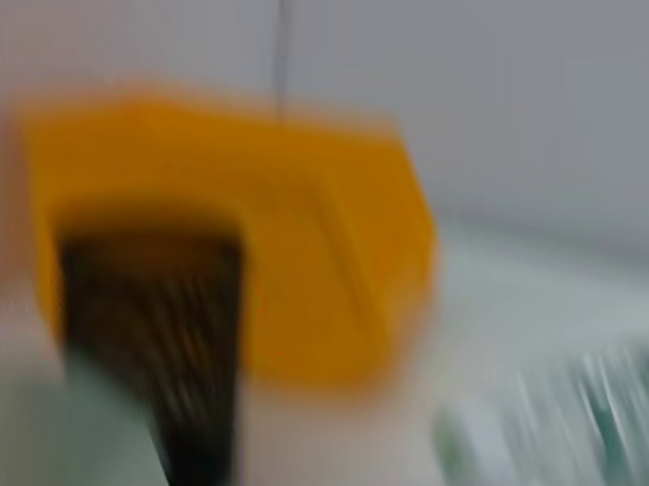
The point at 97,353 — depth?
388mm
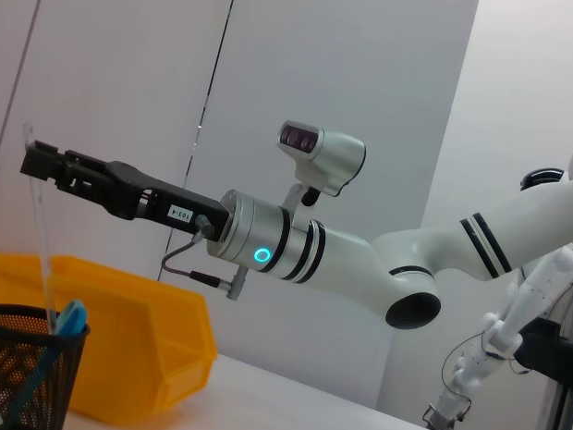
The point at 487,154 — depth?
2383mm
